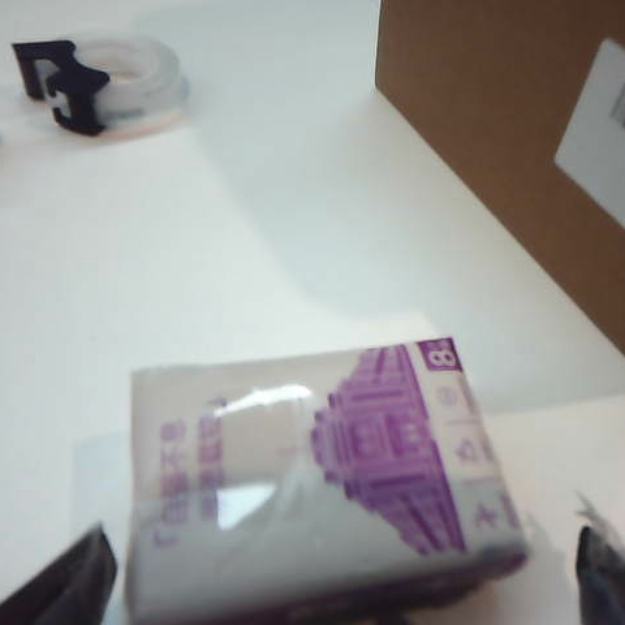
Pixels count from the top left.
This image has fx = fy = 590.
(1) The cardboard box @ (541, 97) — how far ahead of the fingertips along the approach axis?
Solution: About 4.8 inches along the axis.
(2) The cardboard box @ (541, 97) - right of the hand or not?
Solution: Yes
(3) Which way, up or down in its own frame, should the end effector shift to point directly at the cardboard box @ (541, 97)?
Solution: Shift up.
